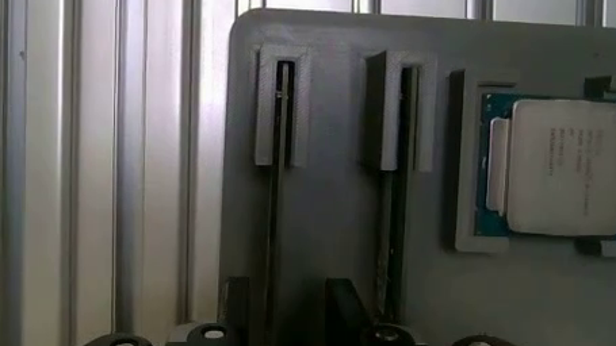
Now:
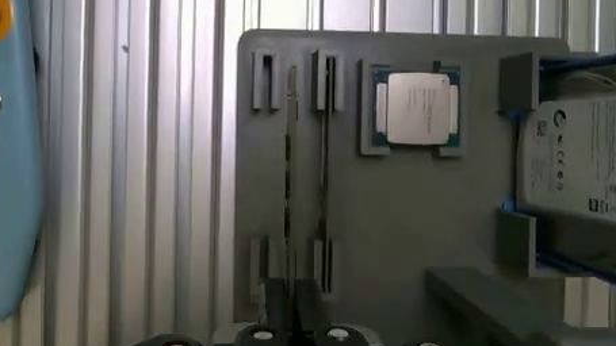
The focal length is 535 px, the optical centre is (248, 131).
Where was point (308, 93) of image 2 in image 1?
[357, 135]
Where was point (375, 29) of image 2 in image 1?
[475, 17]
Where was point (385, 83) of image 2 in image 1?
[506, 118]
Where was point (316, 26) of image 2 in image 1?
[366, 10]
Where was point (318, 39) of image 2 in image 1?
[380, 33]
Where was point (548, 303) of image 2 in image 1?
out of view
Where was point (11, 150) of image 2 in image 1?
out of view
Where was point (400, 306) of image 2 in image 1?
out of view
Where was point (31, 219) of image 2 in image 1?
out of view
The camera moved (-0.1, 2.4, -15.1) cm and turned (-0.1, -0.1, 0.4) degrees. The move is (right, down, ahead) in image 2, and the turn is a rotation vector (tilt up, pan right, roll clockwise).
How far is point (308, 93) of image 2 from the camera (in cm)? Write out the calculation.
In image 1: (357, 135)
Lens distortion: small
Without the rotation = (357, 135) rotated by (0.1, 0.1, -0.4) degrees = (358, 133)
Parallax in x = 358 − 308 = 50 px
Pixels from centre = 358 − 248 = 110 px
Depth = (focal length × move right − pixels from centre × move ahead) / parallax = (535 × (-0.1) − 110 × (-15.1)) / 50 = (-53.5 − (-1661)) / 50 = 1607.5 / 50 = 32.1 cm
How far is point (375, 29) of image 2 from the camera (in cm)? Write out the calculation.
In image 1: (475, 17)
Lens distortion: small
Without the rotation = (475, 17) rotated by (0.1, 0.1, -0.4) degrees = (475, 14)
Parallax in x = 475 − 375 = 100 px
Pixels from centre = 475 − 248 = 227 px
Depth = (focal length × move right − pixels from centre × move ahead) / parallax = (535 × (-0.1) − 227 × (-15.1)) / 100 = (-53.5 − (-3427.7)) / 100 = 3374.2 / 100 = 33.7 cm
